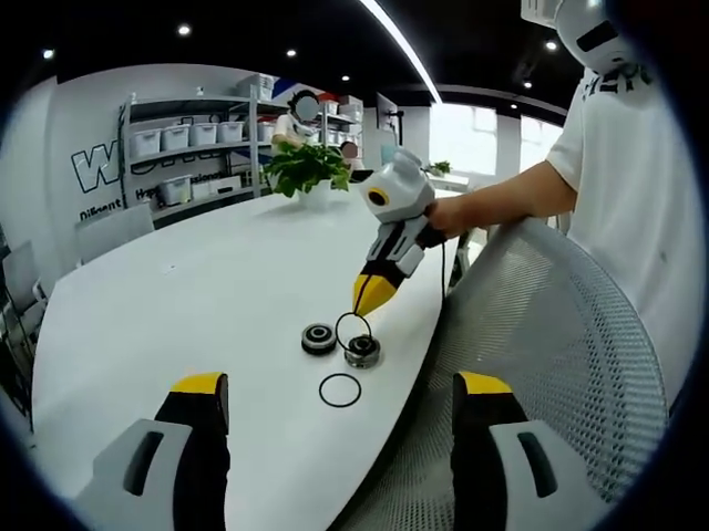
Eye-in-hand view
The distance between the camera and the surface at [440, 118] comes out to 4.62m.
From where the picture was taken, the potted plant @ [305, 168] is about 0.87m away.
The photo places the surface at [355, 210] at a depth of 0.96m.
The vector from the surface at [530, 282] to the surface at [355, 210] has a length of 0.81m.
Checking the surface at [185, 133] against the surface at [365, 427], the one with less depth is the surface at [365, 427].
From the look of it, the surface at [384, 155] is 2.09m from the camera.
The range from the camera to the surface at [279, 96] is 3.00m.
